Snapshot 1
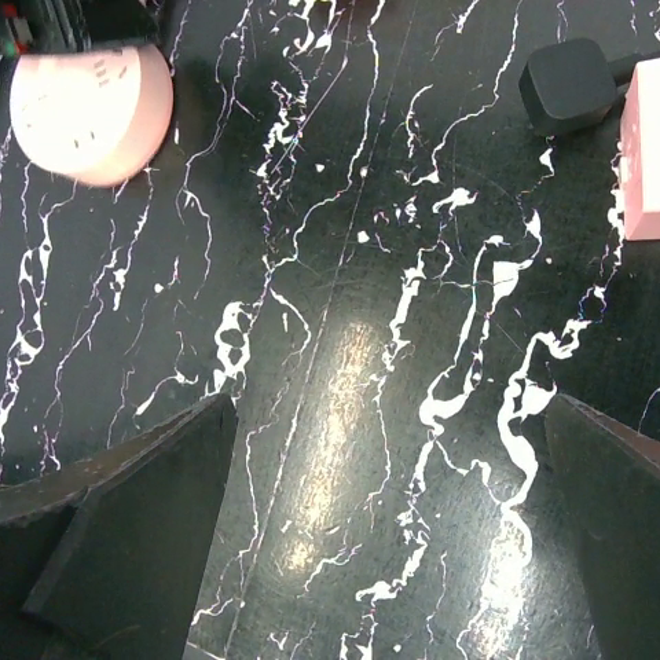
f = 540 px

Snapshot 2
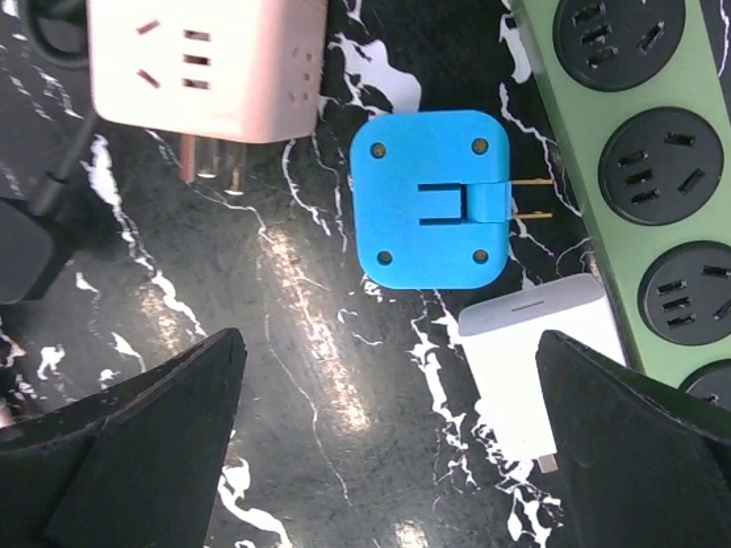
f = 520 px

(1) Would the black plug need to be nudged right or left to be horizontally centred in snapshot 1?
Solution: left
